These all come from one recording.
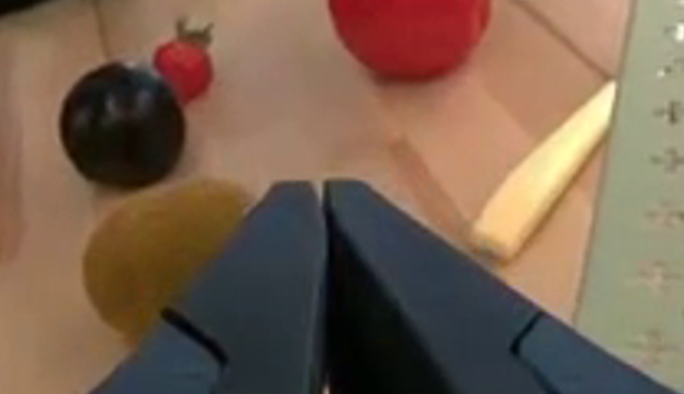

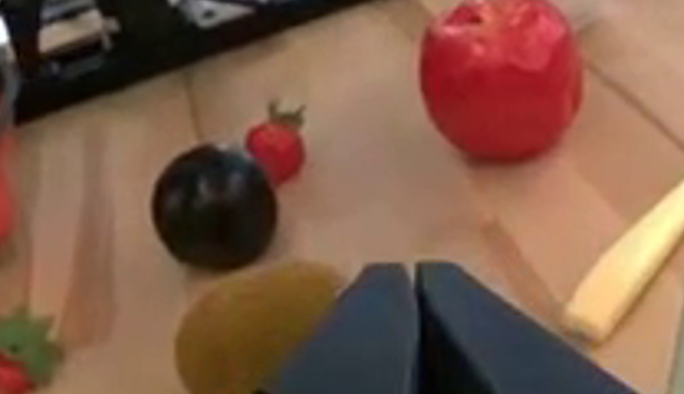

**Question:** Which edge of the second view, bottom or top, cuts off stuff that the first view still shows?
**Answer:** Bottom.

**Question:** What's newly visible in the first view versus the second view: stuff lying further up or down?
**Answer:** Down.

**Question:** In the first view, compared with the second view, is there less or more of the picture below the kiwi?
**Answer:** More.

